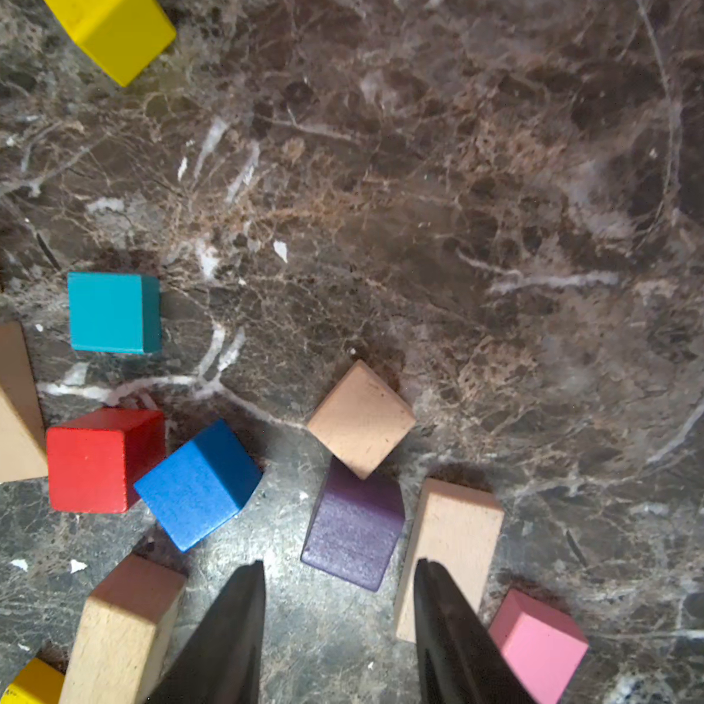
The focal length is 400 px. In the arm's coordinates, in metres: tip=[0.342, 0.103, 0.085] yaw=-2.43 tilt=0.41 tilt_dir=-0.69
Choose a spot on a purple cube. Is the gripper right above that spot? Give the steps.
Purple cube: pixel (352, 527)
Where the gripper would land: (346, 508)
Offset right in the image ≈ 0.002 m
Offset up in the image ≈ -0.007 m
Image right, in the arm's axes = (cos(yaw), sin(yaw)) = (cos(-2.43), sin(-2.43)) = (-0.757, -0.653)
Image up, in the arm's axes = (-sin(yaw), cos(yaw)) = (0.653, -0.757)
Move = offset right × image right + offset up × image up = 0.002 × (-0.757, -0.653) + (-0.007) × (0.653, -0.757) = (-0.006, 0.004) m
New position = tip + move = (0.342, 0.103) + (-0.006, 0.004) = (0.336, 0.107) m
Distance to move = √((-0.006)² + 0.004²) = 0.007 m
Lined up (within 0.02 m)? 0.007 < 0.02, so yes
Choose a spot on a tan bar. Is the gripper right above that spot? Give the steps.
Tan bar: pixel (450, 548)
Where the gripper would land: (346, 508)
Offset right in the image ≈ 0.039 m
Offset up in the image ≈ -0.021 m
Image right, in the arm's axes = (cos(yaw), sin(yaw)) = (cos(-2.43), sin(-2.43)) = (-0.757, -0.653)
Image up, in the arm's axes = (-sin(yaw), cos(yaw)) = (0.653, -0.757)
Move = offset right × image right + offset up × image up = 0.039 × (-0.757, -0.653) + (-0.021) × (0.653, -0.757) = (-0.043, -0.010) m
New position = tip + move = (0.342, 0.103) + (-0.043, -0.010) = (0.299, 0.093) m
Distance to move = √((-0.043)² + (-0.010)²) = 0.044 m
Lined up (within 0.02 m)? 0.044 ≥ 0.02, so no
